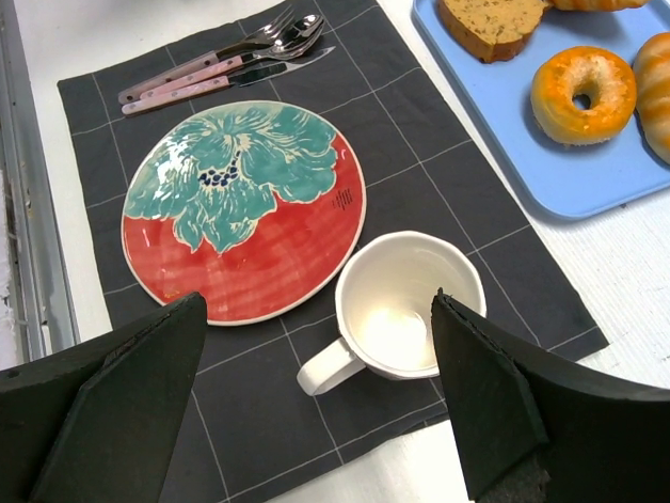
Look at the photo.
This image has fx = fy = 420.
How far off is the white mug @ (x=405, y=307) from whoever took this picture? Tell me briefly.

317 mm from the camera.

Please report the distance between the lens and pixel (x=603, y=238). Tell me briefly.

Depth: 349 mm.

From the camera's point of view, is pixel (x=623, y=398) or pixel (x=495, y=255) farther away? Answer in a sentence.

Pixel (x=495, y=255) is farther.

depth from camera for pixel (x=592, y=468)
Tell me briefly.

Estimated at 65 mm.

Tell me the distance from the viewpoint to pixel (x=143, y=205). Answer in a sentence.

The depth is 381 mm.

How far away does pixel (x=442, y=79) sit from the point where this was shot? Tell me briefly.

424 mm, roughly.

Distance of pixel (x=268, y=206) from camera < 830 mm? Answer yes or no.

yes

